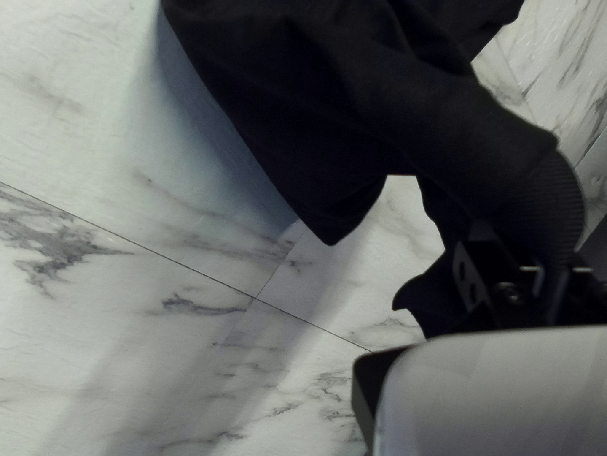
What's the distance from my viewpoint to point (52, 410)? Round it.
32cm
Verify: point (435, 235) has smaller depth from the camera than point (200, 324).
No
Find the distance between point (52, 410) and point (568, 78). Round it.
56cm
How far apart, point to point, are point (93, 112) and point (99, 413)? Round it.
22cm
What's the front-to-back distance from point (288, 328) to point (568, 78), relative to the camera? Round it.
6cm
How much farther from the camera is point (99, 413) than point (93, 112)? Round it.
8cm
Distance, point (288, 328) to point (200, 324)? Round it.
9cm
